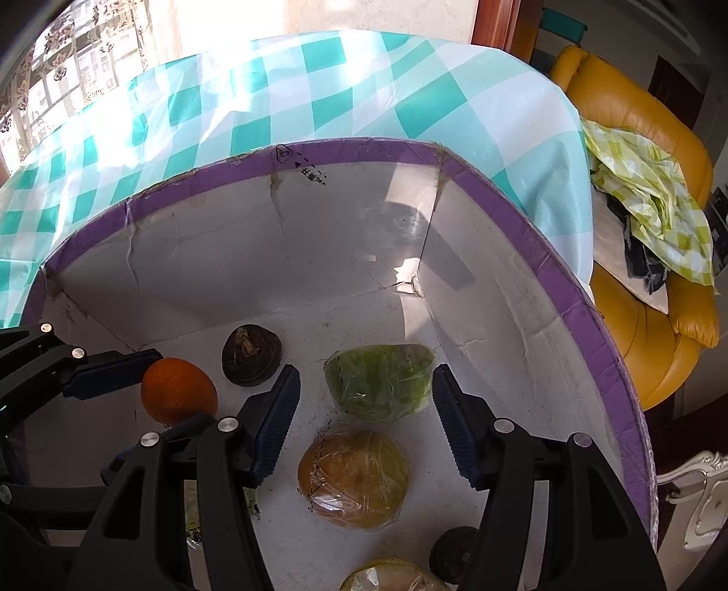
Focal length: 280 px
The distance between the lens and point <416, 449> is fifteen centimetres.
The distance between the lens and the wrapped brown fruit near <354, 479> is twelve centimetres.
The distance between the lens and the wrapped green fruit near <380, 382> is twelve centimetres.
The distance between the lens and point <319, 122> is twenty-eight centimetres.
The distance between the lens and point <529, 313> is ten centimetres.
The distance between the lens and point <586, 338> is eight centimetres.
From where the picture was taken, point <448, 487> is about fourteen centimetres away.
